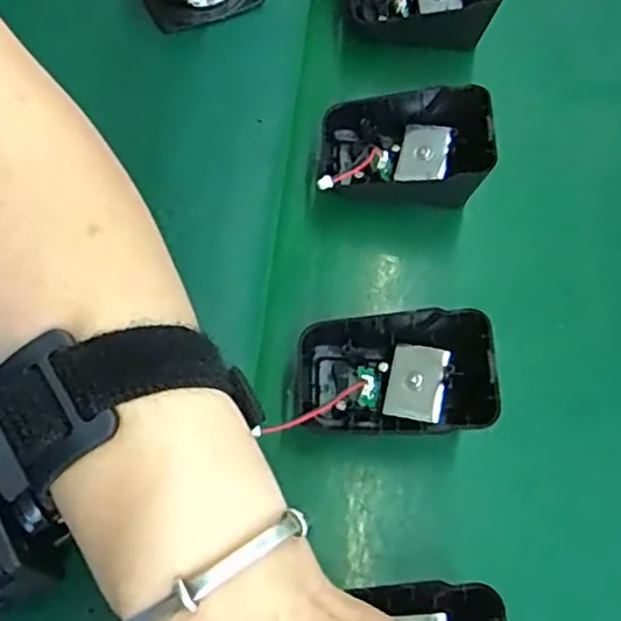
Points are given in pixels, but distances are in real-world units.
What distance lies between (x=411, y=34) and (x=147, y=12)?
0.125 m

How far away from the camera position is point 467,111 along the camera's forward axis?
0.290 m

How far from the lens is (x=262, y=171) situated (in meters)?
0.309

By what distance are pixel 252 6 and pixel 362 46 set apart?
0.057m

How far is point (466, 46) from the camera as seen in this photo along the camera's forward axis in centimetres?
34.4

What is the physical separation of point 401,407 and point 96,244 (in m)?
0.121

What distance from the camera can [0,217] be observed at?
19.6 centimetres

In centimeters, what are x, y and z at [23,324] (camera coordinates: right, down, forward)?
(-7.9, 0.4, 19.3)

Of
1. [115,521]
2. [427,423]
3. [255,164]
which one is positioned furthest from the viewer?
[255,164]

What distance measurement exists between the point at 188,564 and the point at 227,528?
0.043 feet

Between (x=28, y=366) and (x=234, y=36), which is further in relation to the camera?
(x=234, y=36)

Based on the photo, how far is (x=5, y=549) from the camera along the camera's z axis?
19.5cm

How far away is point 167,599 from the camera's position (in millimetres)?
171

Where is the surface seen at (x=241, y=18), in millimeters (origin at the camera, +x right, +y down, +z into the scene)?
(-33, -140, 334)

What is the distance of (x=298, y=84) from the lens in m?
0.324

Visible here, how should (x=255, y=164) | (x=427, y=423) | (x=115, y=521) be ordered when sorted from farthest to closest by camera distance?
(x=255, y=164), (x=427, y=423), (x=115, y=521)

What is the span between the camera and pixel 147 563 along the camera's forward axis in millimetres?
172

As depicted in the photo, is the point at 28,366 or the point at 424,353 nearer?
the point at 28,366

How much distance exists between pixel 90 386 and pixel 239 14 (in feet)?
0.726

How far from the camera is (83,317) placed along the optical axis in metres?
0.194

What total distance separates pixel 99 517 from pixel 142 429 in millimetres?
25

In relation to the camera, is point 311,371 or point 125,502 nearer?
point 125,502

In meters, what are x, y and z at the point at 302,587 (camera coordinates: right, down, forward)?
(-0.002, 0.073, 0.186)
